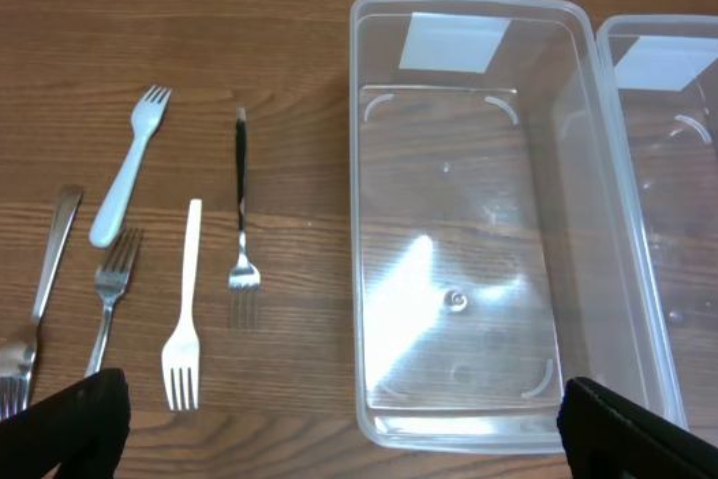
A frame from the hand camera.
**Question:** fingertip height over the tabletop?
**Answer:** 25.4 cm

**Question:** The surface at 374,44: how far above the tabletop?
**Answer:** 5.2 cm

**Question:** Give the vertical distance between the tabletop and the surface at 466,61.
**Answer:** 3.7 cm

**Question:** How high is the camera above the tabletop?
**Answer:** 35.5 cm

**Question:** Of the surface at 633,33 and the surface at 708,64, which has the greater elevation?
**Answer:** the surface at 633,33

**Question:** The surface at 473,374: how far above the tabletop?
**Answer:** 0.0 cm

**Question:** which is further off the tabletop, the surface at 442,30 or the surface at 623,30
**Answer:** the surface at 623,30

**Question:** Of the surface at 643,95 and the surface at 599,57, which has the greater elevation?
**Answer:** the surface at 599,57

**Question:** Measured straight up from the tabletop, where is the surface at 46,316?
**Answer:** 0.0 cm

